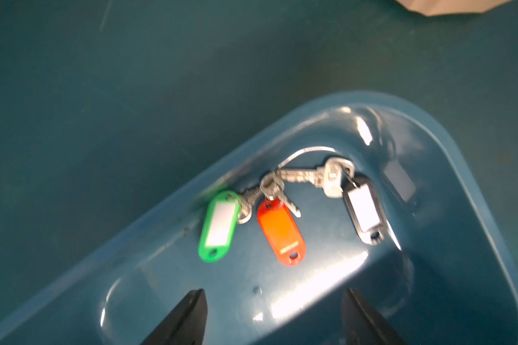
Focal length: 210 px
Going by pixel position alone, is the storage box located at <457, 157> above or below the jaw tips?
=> Above.
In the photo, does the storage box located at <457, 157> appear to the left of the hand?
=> No.
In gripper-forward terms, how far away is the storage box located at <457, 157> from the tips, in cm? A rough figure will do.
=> 2 cm.
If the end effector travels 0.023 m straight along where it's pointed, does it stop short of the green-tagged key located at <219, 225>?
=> Yes.
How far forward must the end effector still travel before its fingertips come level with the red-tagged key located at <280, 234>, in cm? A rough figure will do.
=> 4 cm.
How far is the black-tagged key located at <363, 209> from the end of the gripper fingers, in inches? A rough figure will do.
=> 3 in.
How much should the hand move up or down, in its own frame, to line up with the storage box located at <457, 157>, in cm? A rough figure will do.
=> Up 5 cm.
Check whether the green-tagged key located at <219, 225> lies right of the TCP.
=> No.
